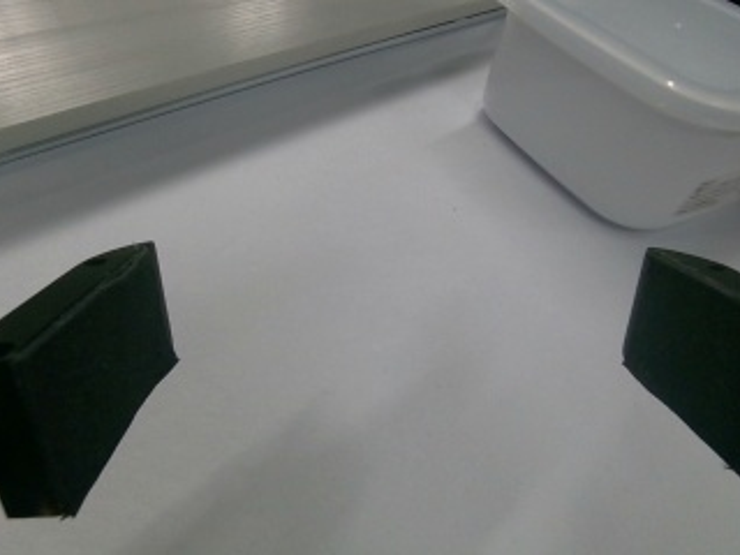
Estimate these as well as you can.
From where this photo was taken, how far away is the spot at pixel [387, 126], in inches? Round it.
10 in
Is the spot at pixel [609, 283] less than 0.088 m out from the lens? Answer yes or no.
no
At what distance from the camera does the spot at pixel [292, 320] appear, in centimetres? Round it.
16 cm
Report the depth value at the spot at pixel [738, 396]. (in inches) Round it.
3 in
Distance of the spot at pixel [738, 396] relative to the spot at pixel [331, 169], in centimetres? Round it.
18 cm
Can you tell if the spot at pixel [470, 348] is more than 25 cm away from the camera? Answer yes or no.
no
